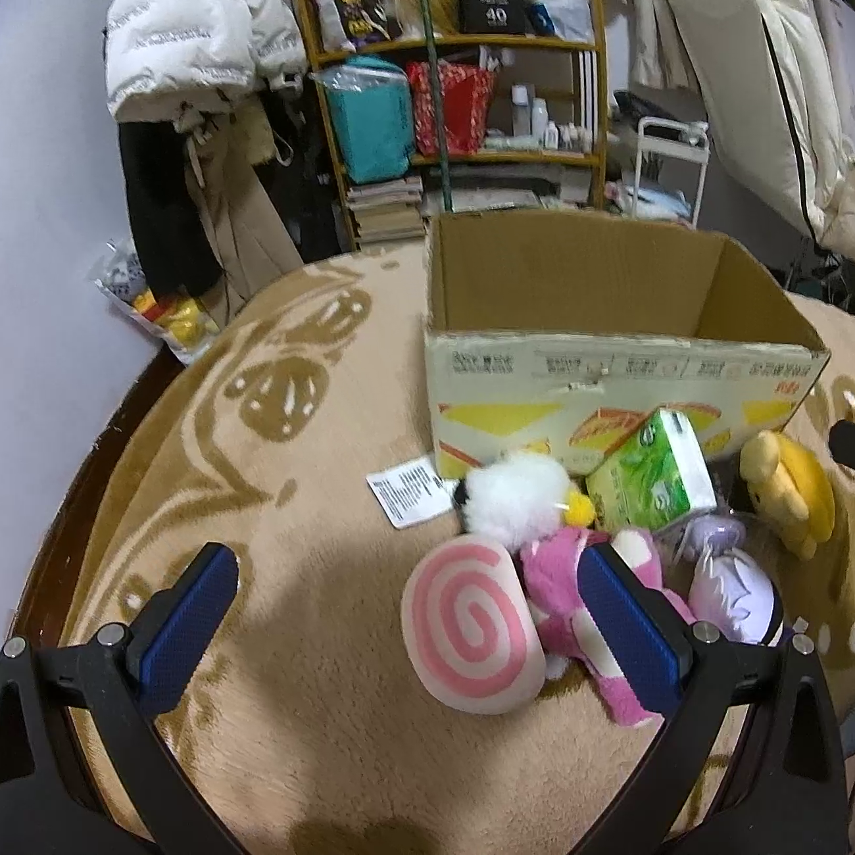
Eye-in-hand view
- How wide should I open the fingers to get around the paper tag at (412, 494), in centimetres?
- roughly 4.5 centimetres
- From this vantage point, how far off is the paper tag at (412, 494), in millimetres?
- roughly 243 millimetres
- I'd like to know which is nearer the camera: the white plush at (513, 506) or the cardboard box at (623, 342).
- the cardboard box
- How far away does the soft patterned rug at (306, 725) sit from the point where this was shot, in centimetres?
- roughly 16.4 centimetres
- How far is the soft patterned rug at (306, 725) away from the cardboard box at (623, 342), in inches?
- roughly 9.3 inches
